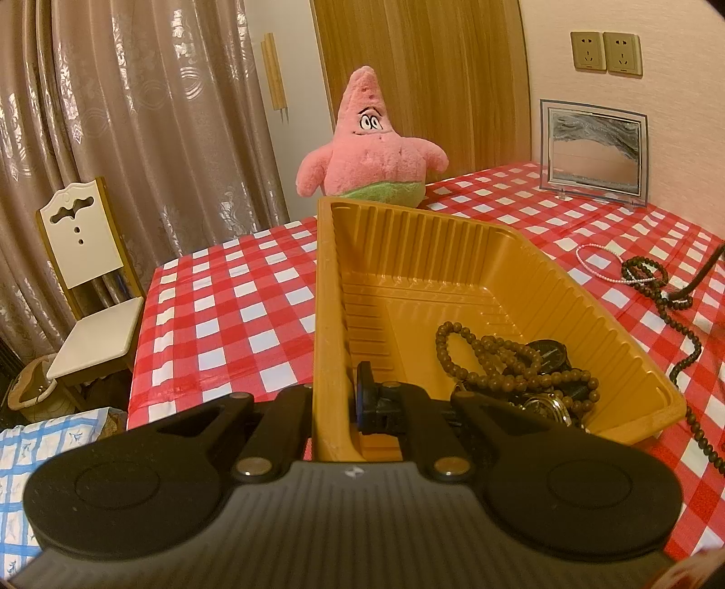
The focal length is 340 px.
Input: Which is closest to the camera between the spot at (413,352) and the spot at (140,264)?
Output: Should be the spot at (413,352).
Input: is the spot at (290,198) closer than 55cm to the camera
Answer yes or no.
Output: no
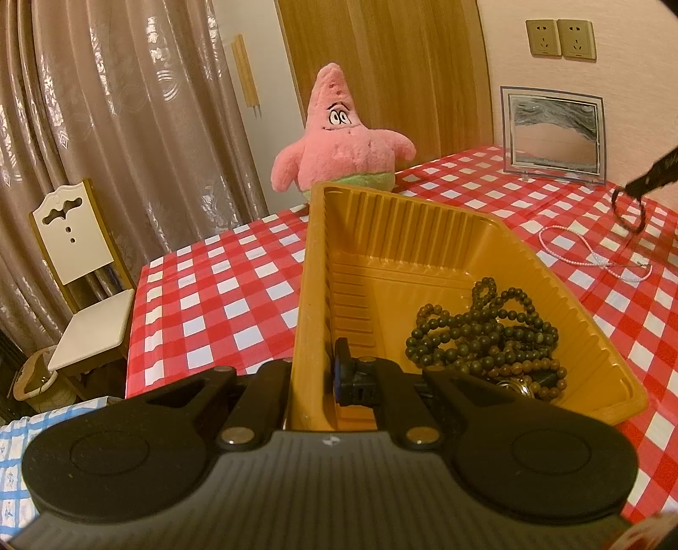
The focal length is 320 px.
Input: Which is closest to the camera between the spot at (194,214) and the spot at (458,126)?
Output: Should be the spot at (458,126).
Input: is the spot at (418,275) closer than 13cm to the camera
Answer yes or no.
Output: no
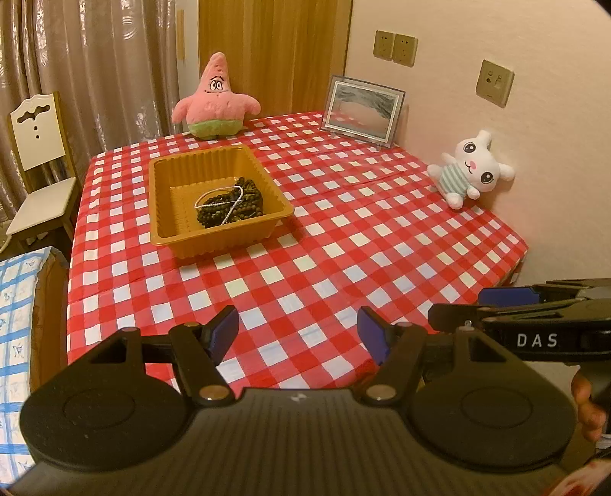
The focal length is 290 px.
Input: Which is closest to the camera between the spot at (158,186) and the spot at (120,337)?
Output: Should be the spot at (120,337).
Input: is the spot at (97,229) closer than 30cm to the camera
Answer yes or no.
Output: no
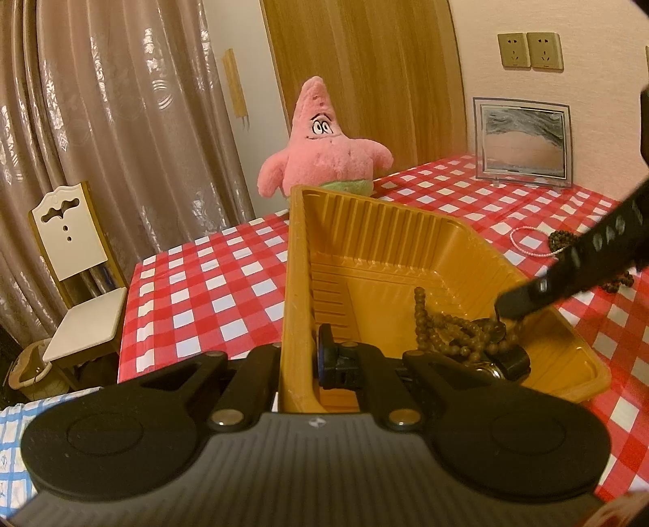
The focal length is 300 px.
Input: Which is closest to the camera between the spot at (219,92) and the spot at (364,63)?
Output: Should be the spot at (364,63).
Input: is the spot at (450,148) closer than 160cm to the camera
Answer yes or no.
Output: yes
